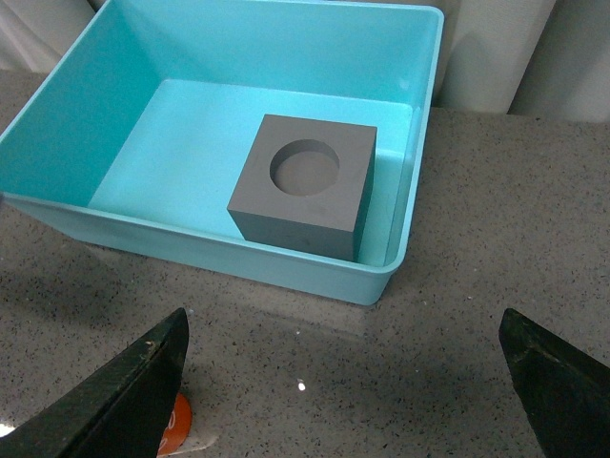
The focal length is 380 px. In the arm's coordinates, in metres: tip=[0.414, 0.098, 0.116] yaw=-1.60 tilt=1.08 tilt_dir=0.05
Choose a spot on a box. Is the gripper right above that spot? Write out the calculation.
Box: at (125, 219)
Spot straight below the gripper: (354, 412)
Gap right in the image: about -0.141 m
Gap up in the image: about 0.103 m
Image right, in the arm's axes = (cos(yaw), sin(yaw)) = (cos(-1.60), sin(-1.60)) = (-0.029, -1.000)
Image up, in the arm's axes = (-sin(yaw), cos(yaw)) = (1.000, -0.029)
Move = gap right * image right + gap up * image up = -0.141 * (-0.029, -1.000) + 0.103 * (1.000, -0.029) = (0.107, 0.138) m
Goal = tip + move = (0.414, 0.098) + (0.107, 0.138) = (0.521, 0.236) m
Distance to move = sqrt(0.107^2 + 0.138^2) = 0.175 m
Lined up (within 0.02 m)? 0.175 >= 0.02, so no
